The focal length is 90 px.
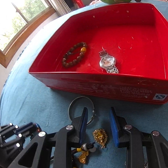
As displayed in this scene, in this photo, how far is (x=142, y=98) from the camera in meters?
0.096

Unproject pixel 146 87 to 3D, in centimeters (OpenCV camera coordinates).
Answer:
(5.8, 0.3, 7.2)

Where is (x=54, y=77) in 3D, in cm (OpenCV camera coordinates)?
(-4.4, -0.9, 13.4)

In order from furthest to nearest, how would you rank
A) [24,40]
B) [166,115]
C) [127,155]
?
[24,40] > [166,115] > [127,155]

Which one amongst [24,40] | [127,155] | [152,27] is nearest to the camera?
[127,155]

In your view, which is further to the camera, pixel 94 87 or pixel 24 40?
pixel 24 40

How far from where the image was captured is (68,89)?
0.539ft

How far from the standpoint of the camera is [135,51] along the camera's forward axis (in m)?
0.154

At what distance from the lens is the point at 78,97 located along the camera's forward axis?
16.4cm

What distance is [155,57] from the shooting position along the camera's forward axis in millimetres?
129

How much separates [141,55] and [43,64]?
0.211 meters

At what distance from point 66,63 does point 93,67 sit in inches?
2.85

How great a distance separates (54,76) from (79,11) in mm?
607

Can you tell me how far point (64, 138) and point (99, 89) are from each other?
7.1cm

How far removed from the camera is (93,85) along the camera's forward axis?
0.363 feet

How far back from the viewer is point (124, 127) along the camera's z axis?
73mm

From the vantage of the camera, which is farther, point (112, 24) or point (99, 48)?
point (112, 24)

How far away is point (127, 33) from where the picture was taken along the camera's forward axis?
18.8cm

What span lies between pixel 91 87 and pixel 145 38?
0.170 metres

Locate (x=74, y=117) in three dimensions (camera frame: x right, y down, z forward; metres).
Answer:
(-0.018, 0.057, 0.152)

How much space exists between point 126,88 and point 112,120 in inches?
1.51

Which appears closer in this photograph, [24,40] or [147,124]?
[147,124]

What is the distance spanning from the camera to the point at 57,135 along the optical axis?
2.99 inches
